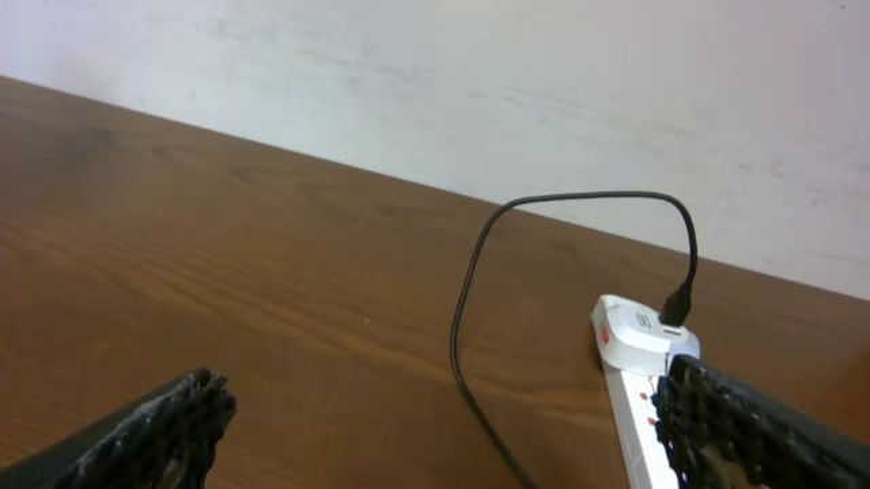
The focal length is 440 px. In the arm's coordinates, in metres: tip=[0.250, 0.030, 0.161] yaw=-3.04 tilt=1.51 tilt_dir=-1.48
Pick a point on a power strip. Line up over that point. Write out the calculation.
Power strip: pixel (630, 386)
Going straight down, the gripper lands: below the image
Gap right in the image ≈ 0.174 m
Gap up in the image ≈ 0.169 m
Image right, in the arm's axes = (cos(yaw), sin(yaw)) = (cos(-3.04), sin(-3.04)) = (-0.995, -0.101)
Image up, in the arm's axes = (-sin(yaw), cos(yaw)) = (0.101, -0.995)
Move = gap right × image right + gap up × image up = 0.174 × (-0.995, -0.101) + 0.169 × (0.101, -0.995) = (-0.156, -0.186) m
New position = tip + move = (0.250, 0.030) + (-0.156, -0.186) = (0.094, -0.156) m
Distance to move = √((-0.156)² + (-0.186)²) = 0.243 m
Lined up already (within 0.02 m)? 0.243 ≥ 0.02, so no
